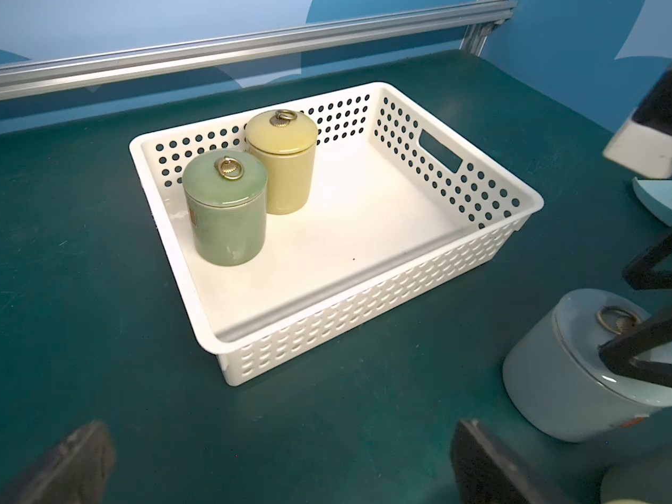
**Question:** For a person standing where the camera is and facing the same way, which hand, left or right, is farther from the green canister at pixel (227, 175)? Answer in JSON.
**Answer:** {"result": "right"}

**Question:** If this photo were rotated 180 degrees, which side would the green canister at pixel (227, 175) be on, right or left? Answer in JSON.
**Answer:** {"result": "right"}

